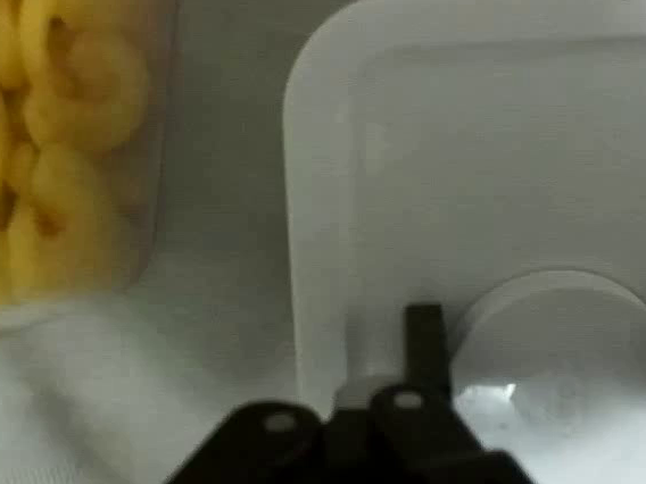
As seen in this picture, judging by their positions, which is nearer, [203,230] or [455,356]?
[455,356]

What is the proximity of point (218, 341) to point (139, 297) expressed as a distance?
2.5cm

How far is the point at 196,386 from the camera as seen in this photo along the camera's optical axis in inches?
9.41

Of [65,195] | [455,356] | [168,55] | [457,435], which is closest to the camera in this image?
[457,435]

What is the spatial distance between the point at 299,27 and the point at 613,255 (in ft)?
0.389

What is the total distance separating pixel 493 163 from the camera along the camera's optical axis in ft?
0.518

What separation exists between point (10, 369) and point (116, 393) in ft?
0.095

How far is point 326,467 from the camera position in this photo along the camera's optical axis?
0.116 metres

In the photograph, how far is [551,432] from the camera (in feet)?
0.533

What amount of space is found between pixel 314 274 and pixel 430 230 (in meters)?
0.024

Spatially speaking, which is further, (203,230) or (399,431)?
(203,230)

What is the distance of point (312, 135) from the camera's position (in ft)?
0.524

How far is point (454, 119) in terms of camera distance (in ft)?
0.515

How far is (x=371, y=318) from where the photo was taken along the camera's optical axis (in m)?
0.167

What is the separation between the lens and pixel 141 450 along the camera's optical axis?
0.239 metres

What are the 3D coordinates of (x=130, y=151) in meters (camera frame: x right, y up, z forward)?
(-0.048, 0.023, 0.220)

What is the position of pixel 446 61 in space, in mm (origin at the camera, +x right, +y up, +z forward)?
(23, 34, 155)
